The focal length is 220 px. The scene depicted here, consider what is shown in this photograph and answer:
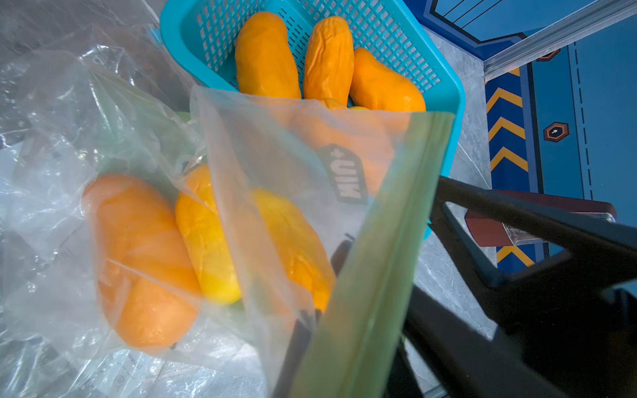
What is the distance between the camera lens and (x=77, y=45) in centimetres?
22.3

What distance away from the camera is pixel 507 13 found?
50.5cm

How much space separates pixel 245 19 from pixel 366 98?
0.191 metres

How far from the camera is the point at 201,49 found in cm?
22.0

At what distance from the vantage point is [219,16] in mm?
221

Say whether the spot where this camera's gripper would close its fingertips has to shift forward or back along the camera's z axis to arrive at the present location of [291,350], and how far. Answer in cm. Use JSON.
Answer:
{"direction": "back", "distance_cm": 2.4}

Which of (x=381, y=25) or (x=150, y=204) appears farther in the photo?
(x=381, y=25)

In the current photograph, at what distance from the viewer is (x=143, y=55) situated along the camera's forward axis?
249mm

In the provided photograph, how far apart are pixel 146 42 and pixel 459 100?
43.5cm

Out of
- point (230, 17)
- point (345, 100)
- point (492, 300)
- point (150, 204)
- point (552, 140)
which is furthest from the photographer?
point (552, 140)

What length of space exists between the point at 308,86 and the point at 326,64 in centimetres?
3.4

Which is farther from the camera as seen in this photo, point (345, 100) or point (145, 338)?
point (345, 100)

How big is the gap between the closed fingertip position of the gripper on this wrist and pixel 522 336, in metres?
0.098

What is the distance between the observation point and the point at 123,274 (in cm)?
16.4

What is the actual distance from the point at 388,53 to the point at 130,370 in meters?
0.497

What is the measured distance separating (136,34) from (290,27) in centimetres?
19.7

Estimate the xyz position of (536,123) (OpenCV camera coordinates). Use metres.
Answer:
(0.585, -0.174, 0.579)

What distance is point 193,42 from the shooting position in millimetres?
200

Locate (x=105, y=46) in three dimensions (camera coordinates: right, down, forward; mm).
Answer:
(-216, -146, 233)

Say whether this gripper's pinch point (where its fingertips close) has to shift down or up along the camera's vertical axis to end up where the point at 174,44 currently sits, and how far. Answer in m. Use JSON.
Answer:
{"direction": "up", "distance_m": 0.158}

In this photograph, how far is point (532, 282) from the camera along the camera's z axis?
0.101m

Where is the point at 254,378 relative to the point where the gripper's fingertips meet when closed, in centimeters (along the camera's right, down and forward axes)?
(-7.1, 16.4, 18.3)

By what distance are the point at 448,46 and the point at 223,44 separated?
548 mm

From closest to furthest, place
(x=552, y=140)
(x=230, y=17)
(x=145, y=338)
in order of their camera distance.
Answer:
1. (x=145, y=338)
2. (x=230, y=17)
3. (x=552, y=140)

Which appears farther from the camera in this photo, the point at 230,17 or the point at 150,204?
the point at 230,17

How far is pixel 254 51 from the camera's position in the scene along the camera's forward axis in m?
0.242

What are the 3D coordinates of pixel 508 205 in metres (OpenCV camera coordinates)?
(0.085, 0.004, 0.096)
